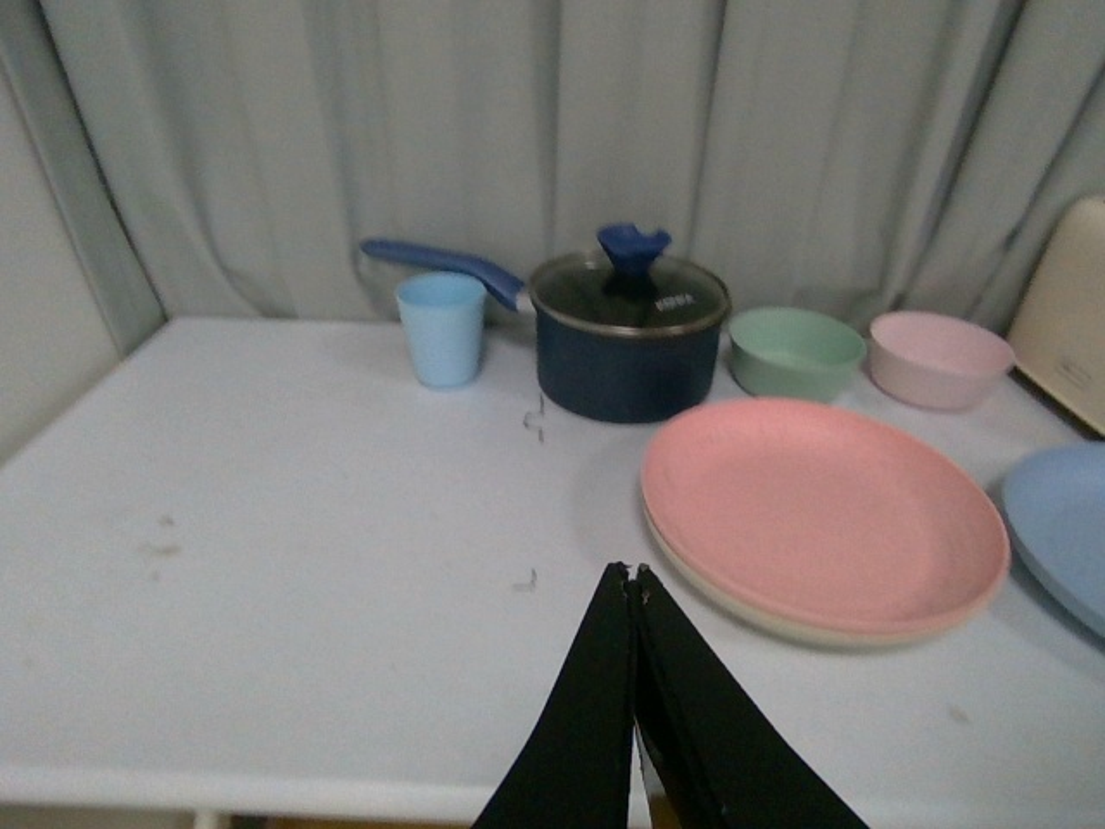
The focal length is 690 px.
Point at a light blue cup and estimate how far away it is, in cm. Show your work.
Position in the image: (439, 303)
Edge pixels: (437, 273), (459, 385)
Apparent size = sqrt((459 - 437)**2 + (385 - 273)**2) = 114 px
Physical size ~ 10.2 cm
Depth = focal length * physical size / apparent size = 690 * 10.2 / 114 = 61.7 cm
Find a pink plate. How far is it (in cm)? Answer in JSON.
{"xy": [815, 518], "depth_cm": 46.4}
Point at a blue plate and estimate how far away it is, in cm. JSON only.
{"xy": [1054, 493], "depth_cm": 49.1}
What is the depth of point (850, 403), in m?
0.61
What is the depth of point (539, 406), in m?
0.60
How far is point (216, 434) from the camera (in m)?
0.56
